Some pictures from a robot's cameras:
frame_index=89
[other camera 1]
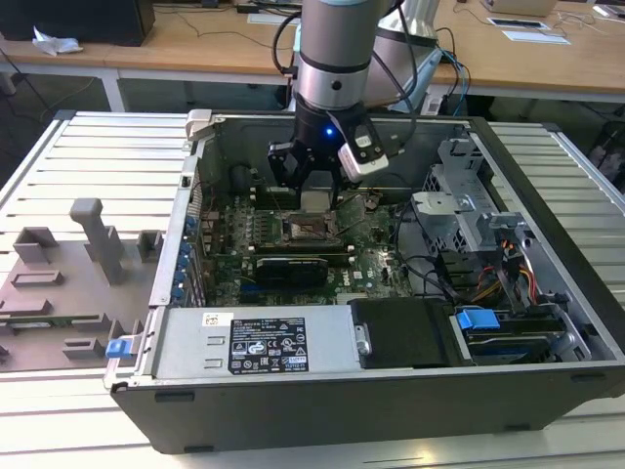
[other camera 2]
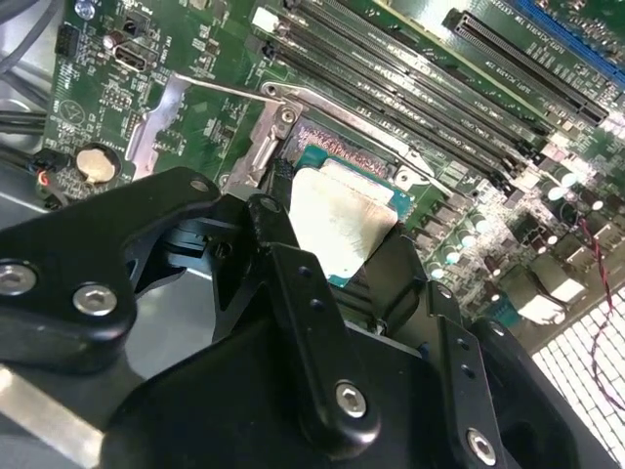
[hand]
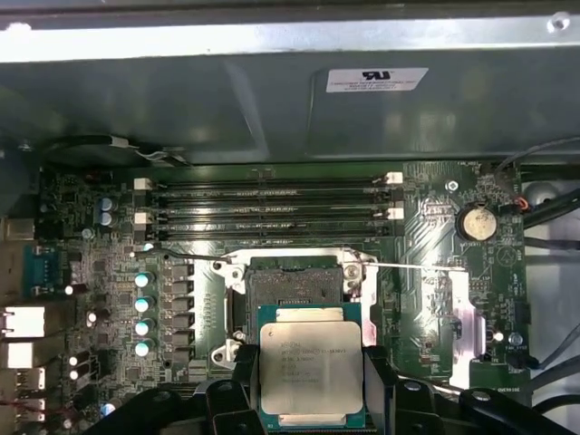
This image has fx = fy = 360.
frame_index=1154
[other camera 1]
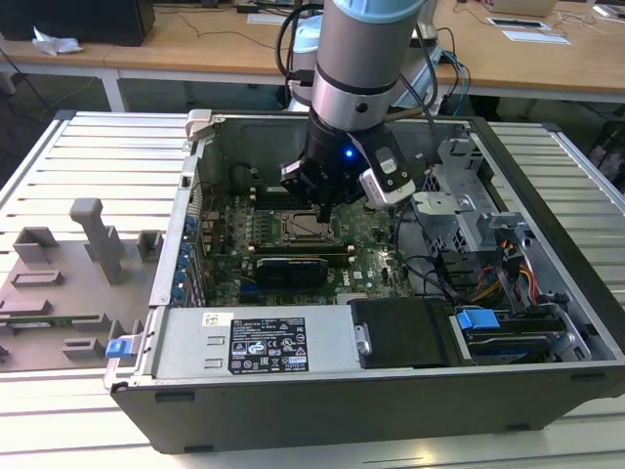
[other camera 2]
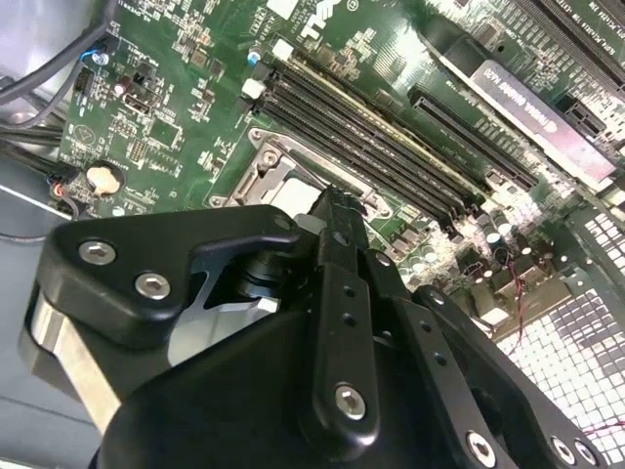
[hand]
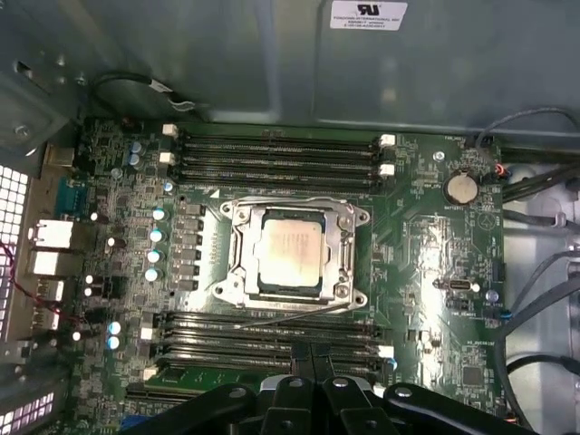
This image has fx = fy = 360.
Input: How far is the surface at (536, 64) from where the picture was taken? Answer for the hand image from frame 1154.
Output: 17.5 cm
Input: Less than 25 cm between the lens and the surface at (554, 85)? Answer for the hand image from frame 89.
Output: Yes
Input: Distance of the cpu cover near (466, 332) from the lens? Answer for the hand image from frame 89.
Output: 17.0 cm
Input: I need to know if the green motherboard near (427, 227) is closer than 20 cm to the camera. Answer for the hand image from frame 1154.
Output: No
